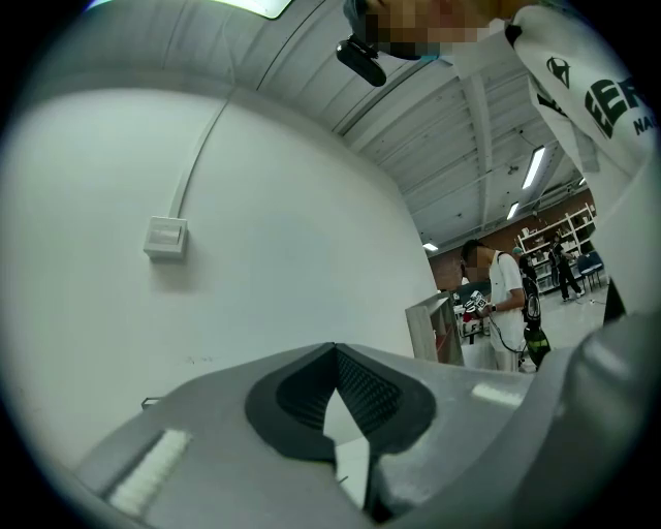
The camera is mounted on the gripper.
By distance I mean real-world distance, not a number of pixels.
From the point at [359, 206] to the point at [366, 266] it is 0.395 meters.
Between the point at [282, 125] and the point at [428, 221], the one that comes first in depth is the point at [282, 125].
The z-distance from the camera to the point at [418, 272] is 1.220 meters.
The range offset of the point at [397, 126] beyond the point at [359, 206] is 0.242 meters.
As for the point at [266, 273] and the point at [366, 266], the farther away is the point at [366, 266].
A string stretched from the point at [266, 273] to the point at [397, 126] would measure 1.732 meters.
